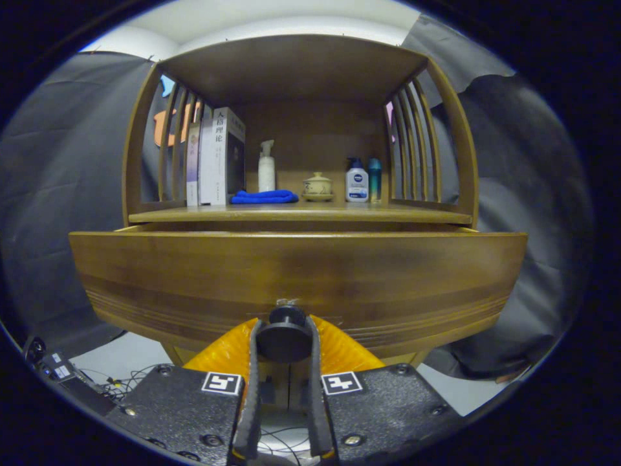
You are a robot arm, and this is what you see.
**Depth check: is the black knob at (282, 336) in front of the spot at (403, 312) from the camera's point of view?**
yes

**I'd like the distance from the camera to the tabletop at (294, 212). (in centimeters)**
I'd estimate 23.7 centimeters.

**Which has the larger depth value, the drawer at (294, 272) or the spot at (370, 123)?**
It would be the spot at (370, 123).

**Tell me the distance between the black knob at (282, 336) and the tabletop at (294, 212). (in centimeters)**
Just about 16.5 centimeters.

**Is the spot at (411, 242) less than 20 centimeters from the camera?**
yes

